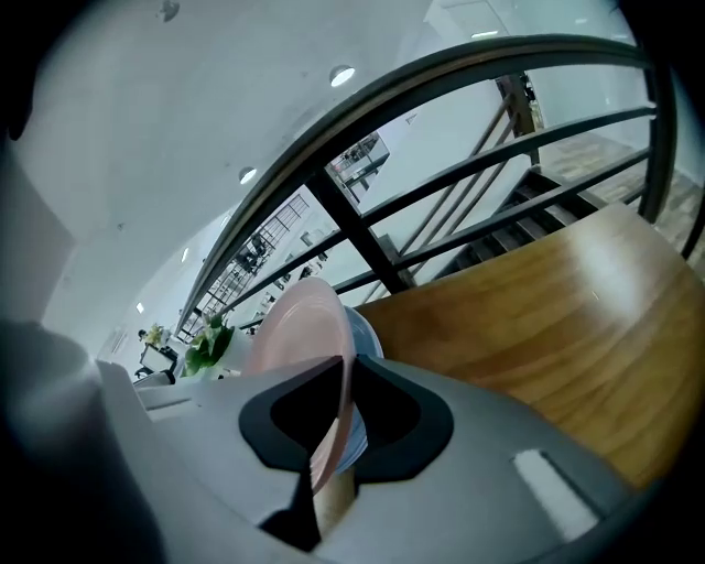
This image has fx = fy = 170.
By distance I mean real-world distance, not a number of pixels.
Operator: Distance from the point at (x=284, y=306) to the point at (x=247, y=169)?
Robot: about 4616 millimetres
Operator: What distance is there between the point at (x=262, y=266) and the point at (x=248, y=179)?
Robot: about 2538 millimetres
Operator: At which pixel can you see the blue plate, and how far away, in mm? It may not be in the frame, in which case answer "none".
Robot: (x=361, y=336), 201 millimetres
